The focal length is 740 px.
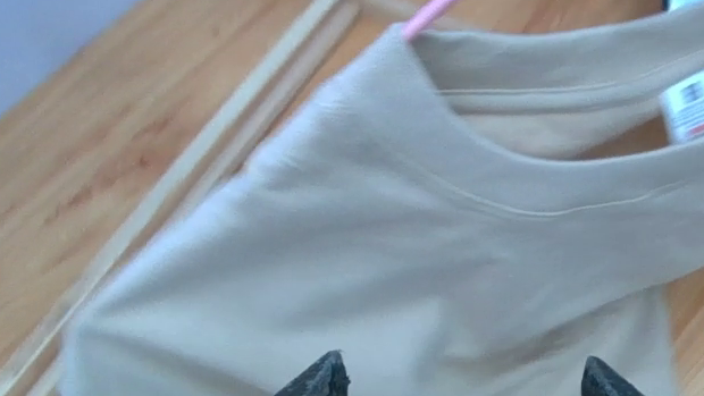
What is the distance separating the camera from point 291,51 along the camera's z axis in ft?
2.037

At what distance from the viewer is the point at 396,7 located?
64.6cm

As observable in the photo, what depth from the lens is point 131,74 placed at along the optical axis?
706mm

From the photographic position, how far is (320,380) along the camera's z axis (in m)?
0.127

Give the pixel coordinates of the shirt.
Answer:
(496, 257)

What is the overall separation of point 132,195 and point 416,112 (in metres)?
0.480

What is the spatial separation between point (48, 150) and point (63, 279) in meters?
0.133

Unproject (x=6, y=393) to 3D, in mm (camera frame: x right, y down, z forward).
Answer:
(-224, 129, 507)

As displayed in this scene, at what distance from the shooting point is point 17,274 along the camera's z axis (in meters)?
0.617

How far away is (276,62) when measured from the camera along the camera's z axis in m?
0.613

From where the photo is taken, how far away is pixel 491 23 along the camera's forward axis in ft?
2.098

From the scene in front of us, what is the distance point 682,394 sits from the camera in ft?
1.430

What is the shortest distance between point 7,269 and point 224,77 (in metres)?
0.234

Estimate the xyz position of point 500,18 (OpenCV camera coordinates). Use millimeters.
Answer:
(128, -153, 639)

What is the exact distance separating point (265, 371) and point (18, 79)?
1.885 ft
